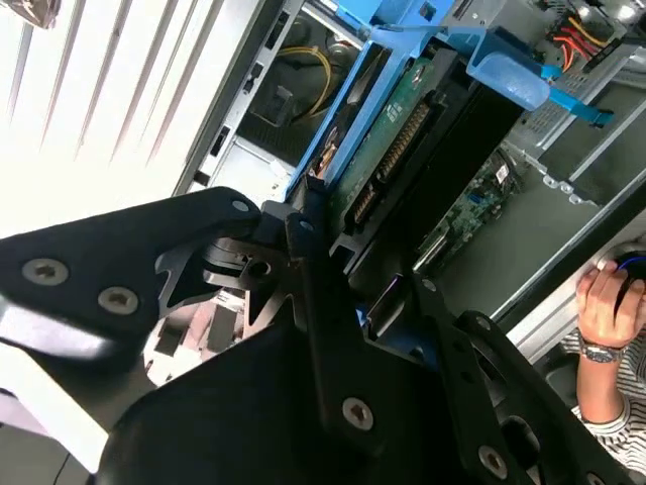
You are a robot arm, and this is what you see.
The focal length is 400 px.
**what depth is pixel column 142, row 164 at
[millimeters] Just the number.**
497

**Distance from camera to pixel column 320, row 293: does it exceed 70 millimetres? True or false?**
true

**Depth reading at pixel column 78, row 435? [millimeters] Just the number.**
62

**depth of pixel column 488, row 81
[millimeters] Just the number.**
100

